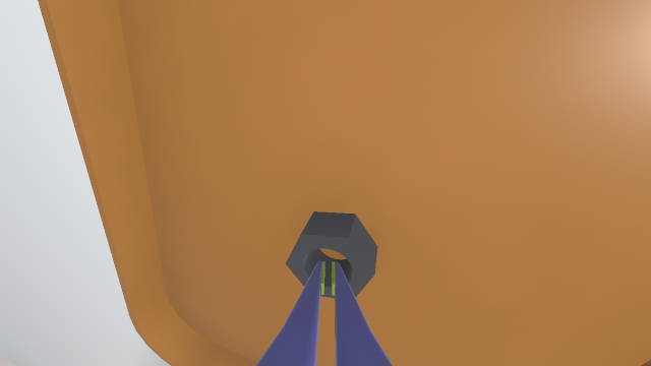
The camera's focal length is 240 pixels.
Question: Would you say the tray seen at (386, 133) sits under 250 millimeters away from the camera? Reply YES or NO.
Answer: YES

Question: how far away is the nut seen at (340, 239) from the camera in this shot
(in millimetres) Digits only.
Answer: 106

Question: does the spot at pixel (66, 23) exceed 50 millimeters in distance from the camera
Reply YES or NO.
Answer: YES

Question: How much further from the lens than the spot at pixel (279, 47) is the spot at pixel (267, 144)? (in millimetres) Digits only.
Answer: 20

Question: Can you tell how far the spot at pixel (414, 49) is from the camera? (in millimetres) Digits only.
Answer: 87

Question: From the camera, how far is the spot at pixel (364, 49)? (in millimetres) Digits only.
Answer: 91

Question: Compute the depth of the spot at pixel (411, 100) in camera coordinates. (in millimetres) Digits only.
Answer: 94

